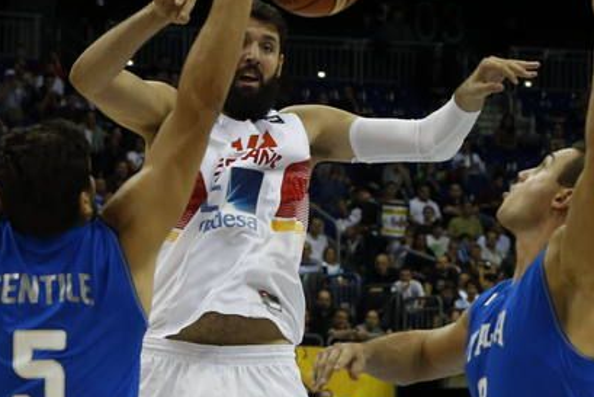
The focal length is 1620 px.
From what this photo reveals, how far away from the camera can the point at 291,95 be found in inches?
1107

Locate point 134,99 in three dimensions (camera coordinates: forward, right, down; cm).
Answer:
(606, -61, -37)

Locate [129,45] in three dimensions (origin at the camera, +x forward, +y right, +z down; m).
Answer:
(5.21, -0.54, -0.49)

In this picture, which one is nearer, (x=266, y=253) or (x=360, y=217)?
(x=266, y=253)

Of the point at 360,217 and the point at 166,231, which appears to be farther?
the point at 360,217

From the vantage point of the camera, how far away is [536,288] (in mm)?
4777

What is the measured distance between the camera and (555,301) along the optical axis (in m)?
4.72

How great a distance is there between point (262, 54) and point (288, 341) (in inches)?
44.7

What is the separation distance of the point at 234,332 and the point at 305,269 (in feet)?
48.9

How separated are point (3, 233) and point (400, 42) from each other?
2702 centimetres

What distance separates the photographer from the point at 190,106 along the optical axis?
4.26 meters

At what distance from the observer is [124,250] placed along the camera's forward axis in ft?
13.7

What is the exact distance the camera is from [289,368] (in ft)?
20.2

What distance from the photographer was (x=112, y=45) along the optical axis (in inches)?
212

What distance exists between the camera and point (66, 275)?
4110 mm

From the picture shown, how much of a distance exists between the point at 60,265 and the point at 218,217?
6.84ft

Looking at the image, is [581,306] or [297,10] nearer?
[581,306]

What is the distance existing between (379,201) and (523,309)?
750 inches

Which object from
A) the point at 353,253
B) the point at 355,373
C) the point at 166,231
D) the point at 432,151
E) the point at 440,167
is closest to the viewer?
the point at 166,231

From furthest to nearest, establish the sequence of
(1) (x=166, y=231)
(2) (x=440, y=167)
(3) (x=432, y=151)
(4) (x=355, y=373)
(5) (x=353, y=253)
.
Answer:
(2) (x=440, y=167) → (5) (x=353, y=253) → (3) (x=432, y=151) → (4) (x=355, y=373) → (1) (x=166, y=231)

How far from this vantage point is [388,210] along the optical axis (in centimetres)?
2317

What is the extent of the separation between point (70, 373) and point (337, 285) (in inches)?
657

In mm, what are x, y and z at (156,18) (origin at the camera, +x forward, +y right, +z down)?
(4797, -419, -536)
